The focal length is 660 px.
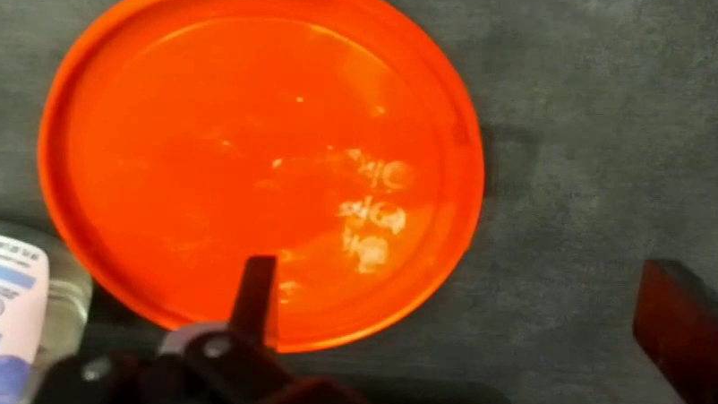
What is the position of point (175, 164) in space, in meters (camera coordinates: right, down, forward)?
(-0.066, -0.014, 0.235)

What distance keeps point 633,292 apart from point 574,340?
0.111 ft

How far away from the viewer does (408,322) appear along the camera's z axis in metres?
0.280

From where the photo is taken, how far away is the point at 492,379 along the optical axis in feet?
0.986

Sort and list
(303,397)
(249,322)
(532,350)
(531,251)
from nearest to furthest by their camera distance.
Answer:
(303,397) < (249,322) < (531,251) < (532,350)

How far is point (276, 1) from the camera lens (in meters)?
0.205

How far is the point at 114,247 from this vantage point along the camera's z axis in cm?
25.2

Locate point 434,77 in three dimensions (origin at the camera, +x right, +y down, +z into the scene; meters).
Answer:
(0.025, -0.041, 0.218)

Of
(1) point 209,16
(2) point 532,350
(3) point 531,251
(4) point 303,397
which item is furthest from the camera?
(2) point 532,350

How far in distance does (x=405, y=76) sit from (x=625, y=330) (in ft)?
0.502

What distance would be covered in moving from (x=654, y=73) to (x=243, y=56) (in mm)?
135

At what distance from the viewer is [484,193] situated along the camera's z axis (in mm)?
245

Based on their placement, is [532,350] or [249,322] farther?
[532,350]

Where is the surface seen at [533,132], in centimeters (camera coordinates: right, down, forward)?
(6.1, -2.4, 23.1)

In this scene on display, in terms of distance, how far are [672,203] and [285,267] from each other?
148 mm

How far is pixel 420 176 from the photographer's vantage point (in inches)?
9.32

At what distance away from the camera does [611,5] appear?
0.682 feet

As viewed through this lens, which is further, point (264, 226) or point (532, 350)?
point (532, 350)

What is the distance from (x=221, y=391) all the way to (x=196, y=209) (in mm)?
152

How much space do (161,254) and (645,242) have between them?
0.188 metres

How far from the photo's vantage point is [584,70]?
219 millimetres

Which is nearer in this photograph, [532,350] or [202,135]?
[202,135]

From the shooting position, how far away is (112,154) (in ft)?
0.762
